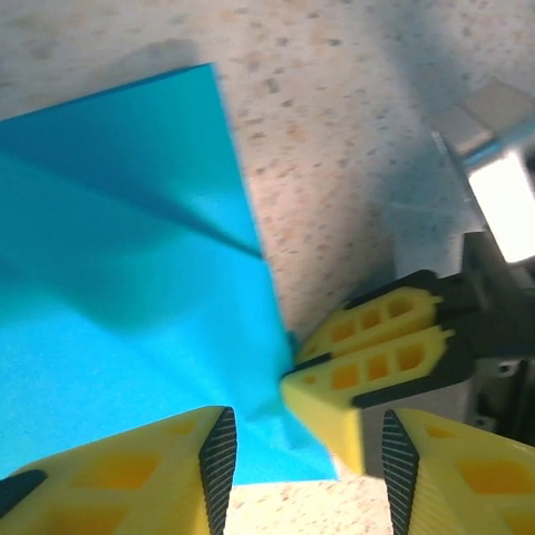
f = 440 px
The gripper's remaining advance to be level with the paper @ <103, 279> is 1.2 inches.
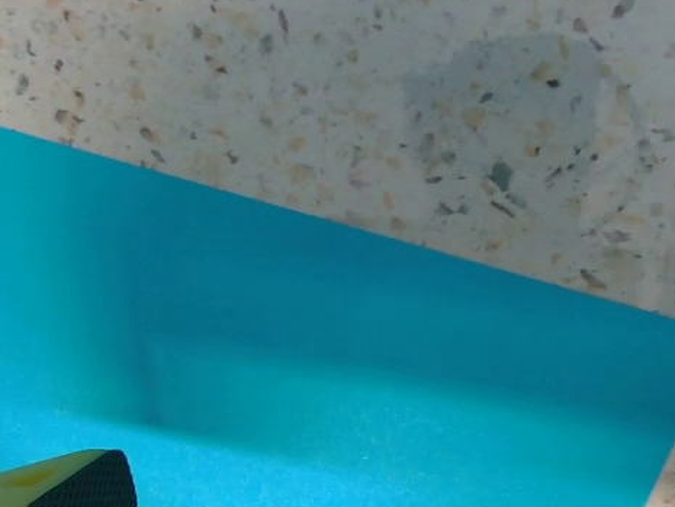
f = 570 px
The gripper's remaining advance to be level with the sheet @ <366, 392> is 0.4 inches.
